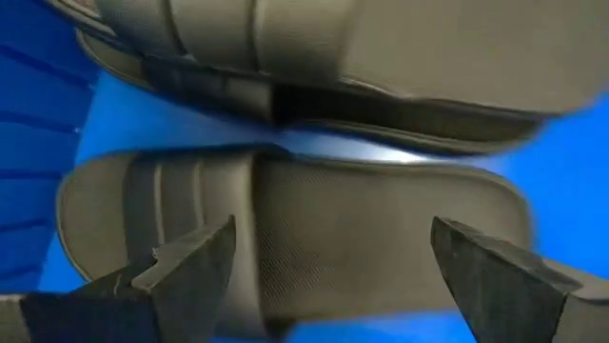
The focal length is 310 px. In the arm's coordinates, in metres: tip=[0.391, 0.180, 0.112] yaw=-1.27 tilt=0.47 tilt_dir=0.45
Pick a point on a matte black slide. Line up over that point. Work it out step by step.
Matte black slide: pixel (335, 261)
Where the gripper would land: (334, 220)
Error right in the picture ≈ 0.000 m
Error up in the picture ≈ -0.023 m
Picture right, in the arm's axes = (cos(yaw), sin(yaw)) = (cos(-1.27), sin(-1.27)) = (0.296, -0.955)
Picture up, in the arm's axes = (-sin(yaw), cos(yaw)) = (0.955, 0.296)
Move = error right × picture right + error up × picture up = 0.000 × (0.296, -0.955) + (-0.023) × (0.955, 0.296) = (-0.022, -0.007) m
New position = tip + move = (0.391, 0.180) + (-0.022, -0.007) = (0.369, 0.173) m
Length of the move = √((-0.022)² + (-0.007)²) = 0.023 m
Already lined up (within 0.02 m)? 0.023 ≥ 0.02, so no
